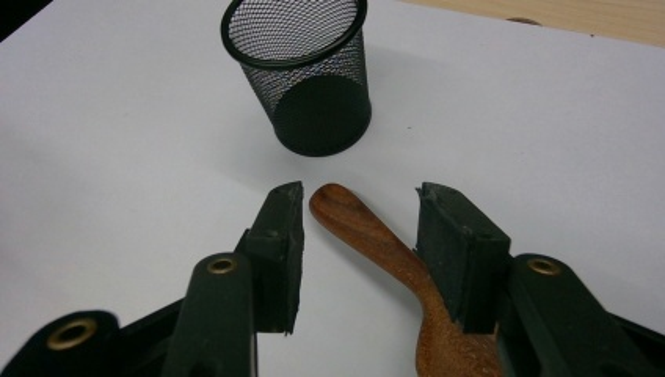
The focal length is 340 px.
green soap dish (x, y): Not in this picture
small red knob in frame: No
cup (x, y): (303, 71)
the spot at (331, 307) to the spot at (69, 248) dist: 0.214 m
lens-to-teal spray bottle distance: No teal spray bottle visible
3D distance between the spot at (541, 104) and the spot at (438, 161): 0.093 m
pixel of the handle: (377, 239)
